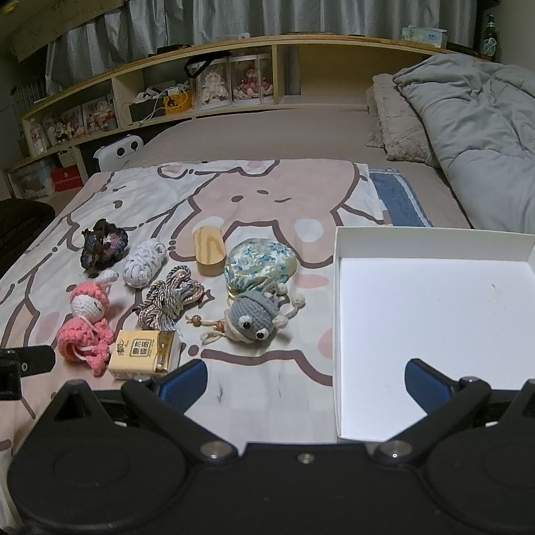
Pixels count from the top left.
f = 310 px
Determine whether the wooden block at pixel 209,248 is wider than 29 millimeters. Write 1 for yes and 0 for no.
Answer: 1
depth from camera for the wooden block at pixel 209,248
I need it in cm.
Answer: Its depth is about 41.3 centimeters.
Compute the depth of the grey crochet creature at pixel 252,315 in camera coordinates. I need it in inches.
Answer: About 11.7 inches.
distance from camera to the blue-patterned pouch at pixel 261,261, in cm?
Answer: About 37.9 centimeters.
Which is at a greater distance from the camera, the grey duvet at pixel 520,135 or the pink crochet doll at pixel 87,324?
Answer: Probably the grey duvet.
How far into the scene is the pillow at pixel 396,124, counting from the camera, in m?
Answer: It's about 0.730 meters away.
